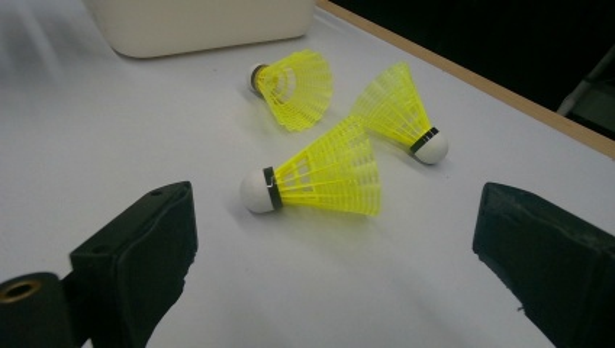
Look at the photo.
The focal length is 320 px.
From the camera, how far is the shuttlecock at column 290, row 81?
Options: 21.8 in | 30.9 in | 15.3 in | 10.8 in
10.8 in

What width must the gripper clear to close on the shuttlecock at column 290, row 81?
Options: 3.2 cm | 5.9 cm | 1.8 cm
5.9 cm

